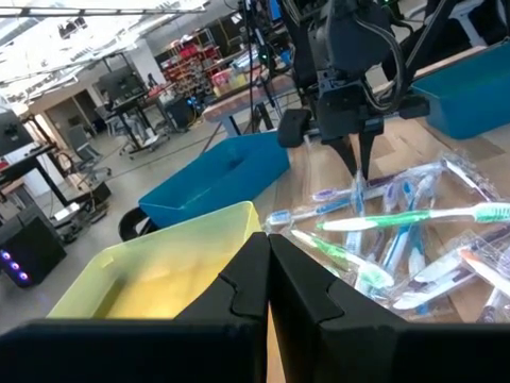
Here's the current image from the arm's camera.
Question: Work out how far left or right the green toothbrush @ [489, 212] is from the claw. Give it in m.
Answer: right: 0.209

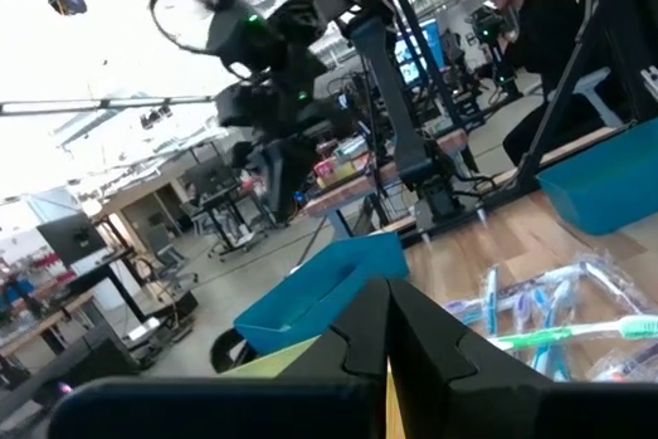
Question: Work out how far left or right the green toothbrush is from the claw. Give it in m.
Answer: right: 0.211

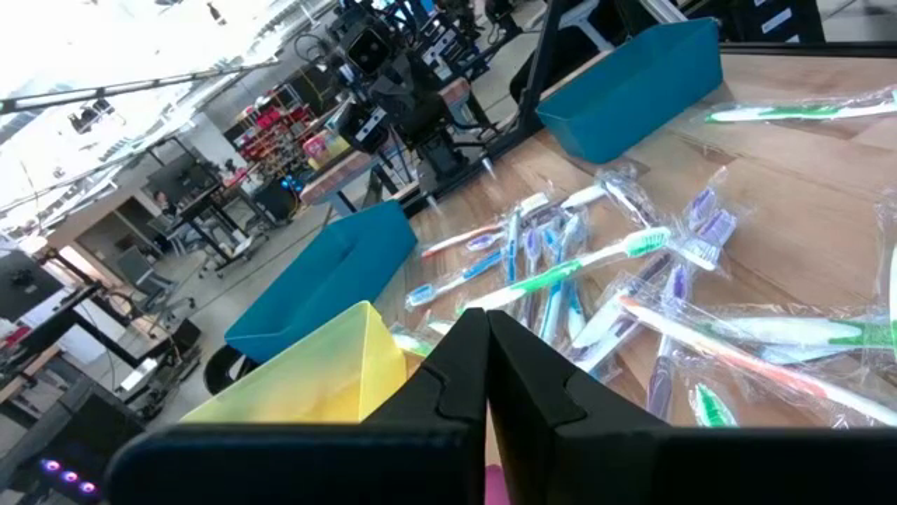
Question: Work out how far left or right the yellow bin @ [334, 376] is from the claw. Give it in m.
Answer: left: 0.134

